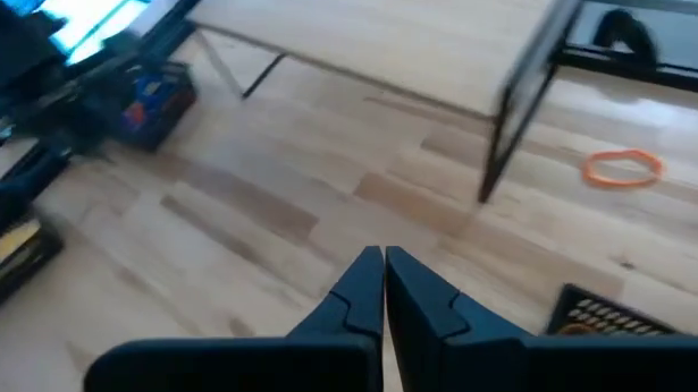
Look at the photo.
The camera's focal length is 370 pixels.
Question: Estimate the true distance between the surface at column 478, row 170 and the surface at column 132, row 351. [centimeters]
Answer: about 43.4 centimeters

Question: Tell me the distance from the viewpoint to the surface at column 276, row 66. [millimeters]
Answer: about 598 millimeters

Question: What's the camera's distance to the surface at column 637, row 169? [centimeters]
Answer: about 38.7 centimeters

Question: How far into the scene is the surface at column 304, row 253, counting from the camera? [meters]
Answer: about 0.430 meters

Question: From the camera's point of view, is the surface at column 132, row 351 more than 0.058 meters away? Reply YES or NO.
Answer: NO

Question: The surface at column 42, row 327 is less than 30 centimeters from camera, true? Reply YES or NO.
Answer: NO

